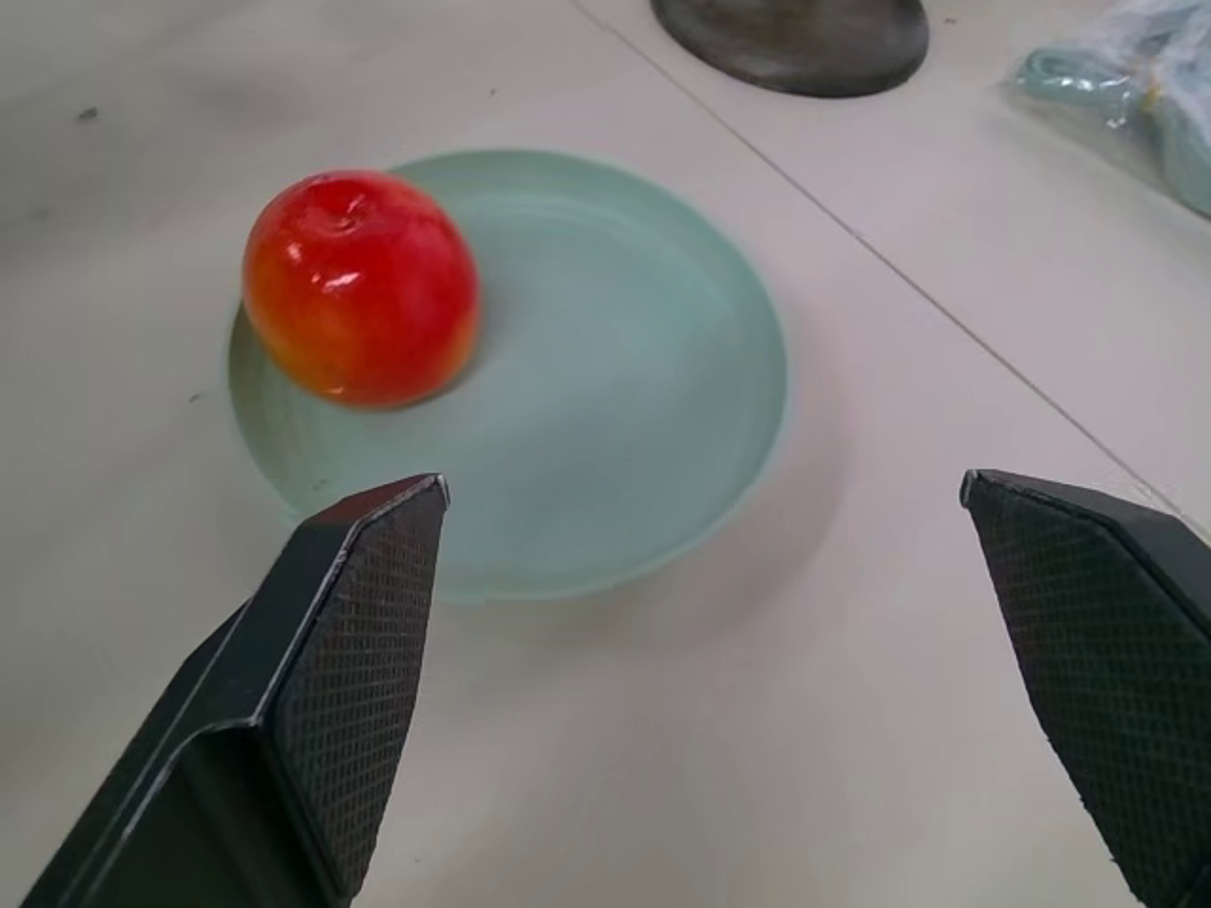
Give your best guess for how wide the fruit is.
A. 133 mm
B. 498 mm
C. 257 mm
D. 69 mm

D.

camera to the fruit distance pls
A. 213 mm
B. 109 mm

A.

Report the depth value at the plate at (608, 424).
A. 271 mm
B. 397 mm
C. 583 mm
D. 857 mm

A.

